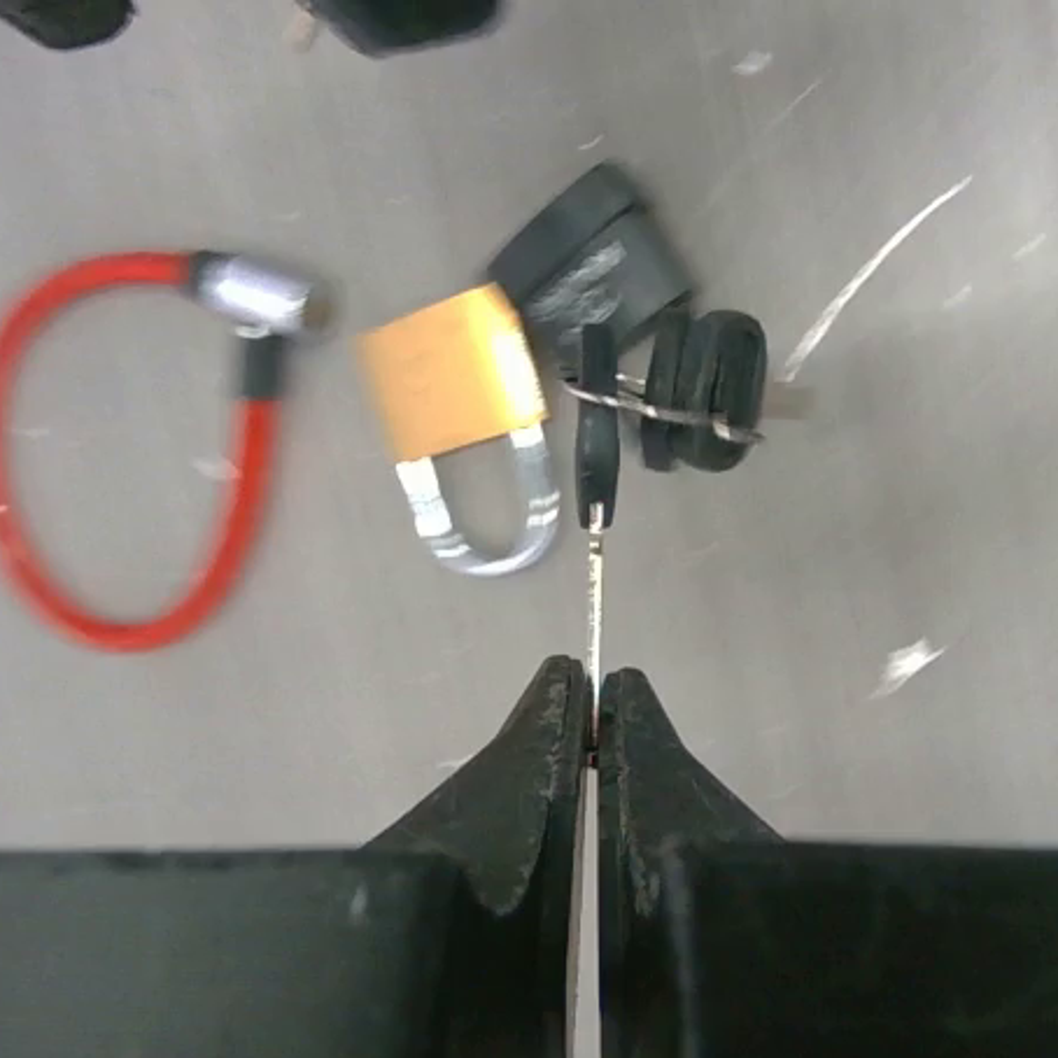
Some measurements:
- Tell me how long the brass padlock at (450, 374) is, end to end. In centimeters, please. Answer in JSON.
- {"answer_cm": 10}
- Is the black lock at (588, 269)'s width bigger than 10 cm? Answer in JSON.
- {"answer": false}
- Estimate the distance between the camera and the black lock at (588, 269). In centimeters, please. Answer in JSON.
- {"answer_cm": 31}
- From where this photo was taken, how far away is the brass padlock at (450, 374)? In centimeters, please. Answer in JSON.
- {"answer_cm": 35}
